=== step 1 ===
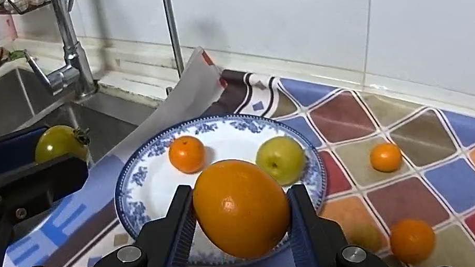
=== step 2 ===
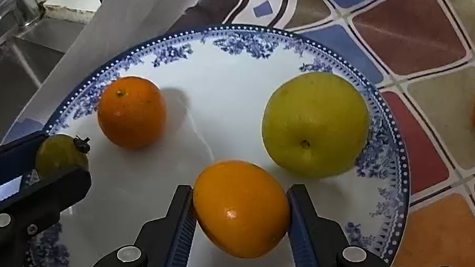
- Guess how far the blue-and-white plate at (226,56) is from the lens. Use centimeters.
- About 21.7 cm.
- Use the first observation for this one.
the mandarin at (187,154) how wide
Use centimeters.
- About 4.1 cm.
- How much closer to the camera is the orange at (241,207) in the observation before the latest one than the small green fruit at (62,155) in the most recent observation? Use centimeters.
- 3.3 cm.
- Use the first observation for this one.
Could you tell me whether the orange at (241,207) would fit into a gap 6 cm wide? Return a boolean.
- True
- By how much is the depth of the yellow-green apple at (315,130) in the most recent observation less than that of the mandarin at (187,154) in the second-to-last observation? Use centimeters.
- 20.7 cm.
